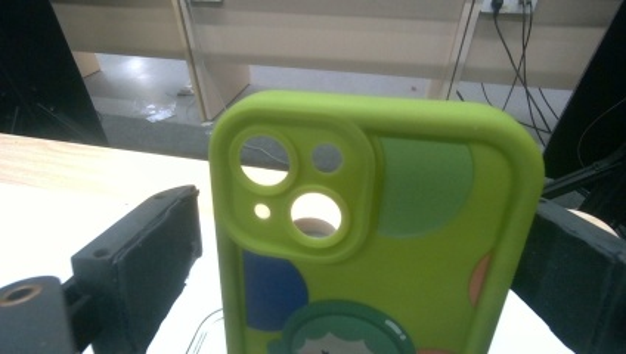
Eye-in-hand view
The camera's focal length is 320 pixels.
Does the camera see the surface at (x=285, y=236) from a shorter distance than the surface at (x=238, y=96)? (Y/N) Y
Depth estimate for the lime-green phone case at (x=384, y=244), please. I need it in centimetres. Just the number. 8.1
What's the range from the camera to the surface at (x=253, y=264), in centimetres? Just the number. 8.8
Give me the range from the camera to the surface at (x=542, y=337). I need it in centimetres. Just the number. 18.7
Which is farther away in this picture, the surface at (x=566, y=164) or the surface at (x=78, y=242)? surface at (x=566, y=164)
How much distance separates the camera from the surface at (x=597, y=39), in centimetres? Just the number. 115.1
